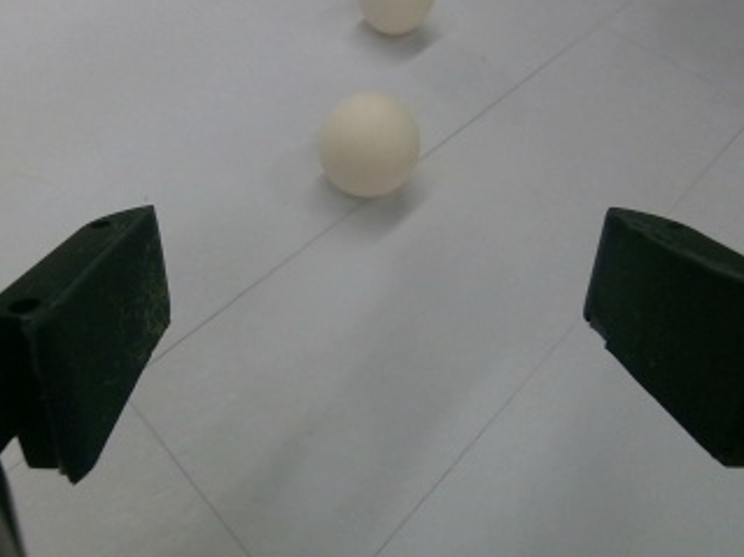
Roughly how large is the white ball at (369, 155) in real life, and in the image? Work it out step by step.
True size: about 3.8 cm
Endpoints: (369, 94), (369, 196)
Size in pixels = 196 - 94 = 102 px
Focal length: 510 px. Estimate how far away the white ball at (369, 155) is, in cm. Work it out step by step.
Depth = focal length * true size / size in pixels = 510 * 3.8 / 102 = 19.0 cm
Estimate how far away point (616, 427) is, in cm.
16.4
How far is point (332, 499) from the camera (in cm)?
14.9
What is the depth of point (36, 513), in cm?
14.4
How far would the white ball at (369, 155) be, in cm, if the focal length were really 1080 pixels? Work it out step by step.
Depth = focal length * true size / size in pixels = 1080 * 3.8 / 102 = 40.2 cm
